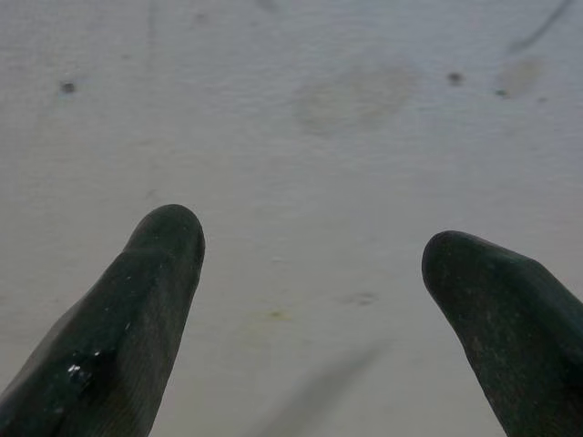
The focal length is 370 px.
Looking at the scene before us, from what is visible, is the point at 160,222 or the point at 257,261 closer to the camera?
the point at 160,222

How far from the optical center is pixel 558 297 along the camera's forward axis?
0.216ft

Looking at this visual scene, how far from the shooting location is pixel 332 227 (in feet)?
0.89

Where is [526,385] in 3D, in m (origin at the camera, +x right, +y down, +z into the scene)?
(0.042, 0.030, 0.067)

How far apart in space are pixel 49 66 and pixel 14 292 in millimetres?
179

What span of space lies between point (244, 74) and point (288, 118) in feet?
0.12

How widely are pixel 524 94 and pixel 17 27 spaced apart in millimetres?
302

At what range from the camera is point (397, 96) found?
0.23 metres

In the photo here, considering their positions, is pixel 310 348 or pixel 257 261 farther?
pixel 310 348

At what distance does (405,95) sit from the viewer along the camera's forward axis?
231mm

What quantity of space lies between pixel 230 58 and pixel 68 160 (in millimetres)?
124

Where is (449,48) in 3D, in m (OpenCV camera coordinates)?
(0.093, -0.102, 0.220)

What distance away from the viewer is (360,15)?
209mm

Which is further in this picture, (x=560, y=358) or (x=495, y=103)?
(x=495, y=103)

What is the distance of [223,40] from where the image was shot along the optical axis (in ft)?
0.69

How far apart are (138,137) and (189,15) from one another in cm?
8.0

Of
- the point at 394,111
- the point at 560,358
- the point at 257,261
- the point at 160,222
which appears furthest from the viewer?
the point at 257,261

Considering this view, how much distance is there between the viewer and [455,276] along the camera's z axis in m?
0.09

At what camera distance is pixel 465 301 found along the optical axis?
8.6 cm

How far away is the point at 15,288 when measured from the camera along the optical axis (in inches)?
11.08

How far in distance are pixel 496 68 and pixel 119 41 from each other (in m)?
0.22

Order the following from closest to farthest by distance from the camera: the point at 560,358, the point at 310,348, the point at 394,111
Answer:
the point at 560,358, the point at 394,111, the point at 310,348

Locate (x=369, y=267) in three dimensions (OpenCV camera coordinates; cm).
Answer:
(5.9, 3.9, 29.0)
